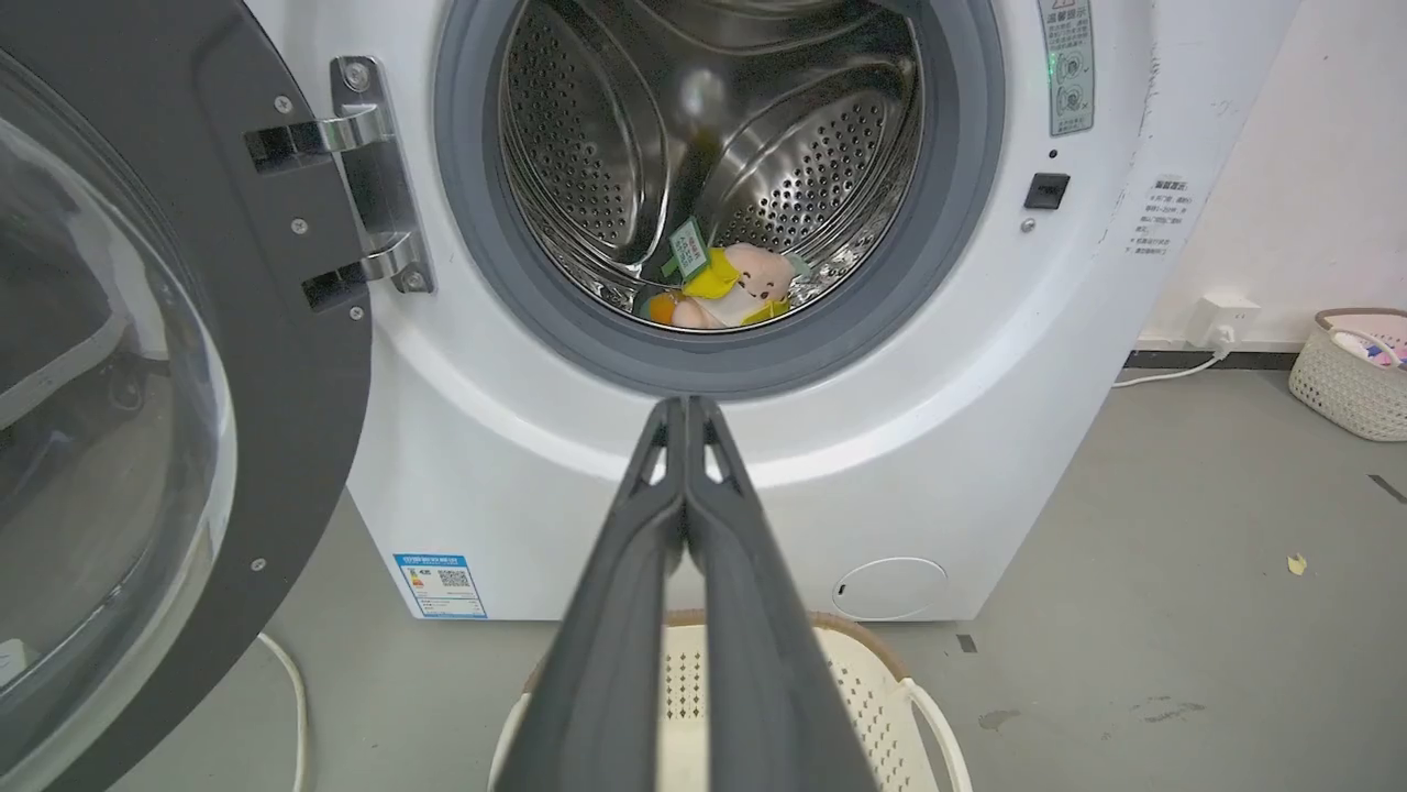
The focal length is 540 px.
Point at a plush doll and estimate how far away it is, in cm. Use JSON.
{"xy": [734, 293], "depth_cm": 50.6}
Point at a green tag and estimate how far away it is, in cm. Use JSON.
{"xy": [696, 254], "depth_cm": 51.3}
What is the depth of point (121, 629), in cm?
22.0
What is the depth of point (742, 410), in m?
0.435
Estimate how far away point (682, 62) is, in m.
0.619
